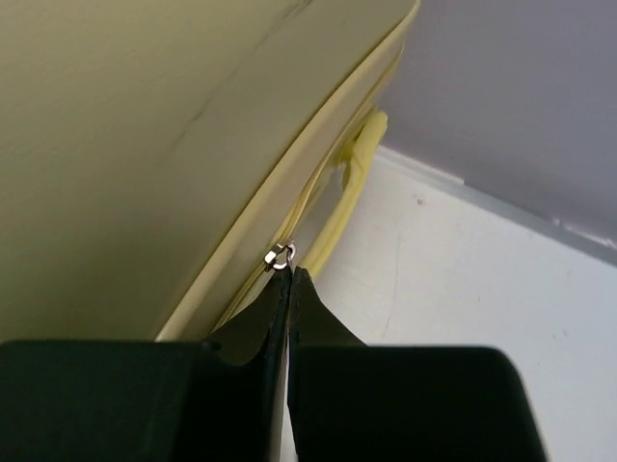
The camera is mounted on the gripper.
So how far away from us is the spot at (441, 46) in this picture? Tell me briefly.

26.0 centimetres, roughly.

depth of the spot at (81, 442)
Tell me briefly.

Roughly 2.9 centimetres from the viewpoint.

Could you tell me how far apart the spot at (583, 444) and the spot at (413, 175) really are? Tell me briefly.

It's about 22.2 centimetres.

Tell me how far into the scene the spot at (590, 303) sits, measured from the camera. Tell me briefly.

It's roughly 28.7 centimetres from the lens.

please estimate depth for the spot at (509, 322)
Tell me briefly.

Estimated at 26.6 centimetres.

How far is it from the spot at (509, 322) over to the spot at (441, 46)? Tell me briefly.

My estimate is 20.0 centimetres.

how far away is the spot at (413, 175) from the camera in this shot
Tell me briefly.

Estimated at 32.9 centimetres.

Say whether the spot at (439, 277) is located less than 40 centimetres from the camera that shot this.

yes

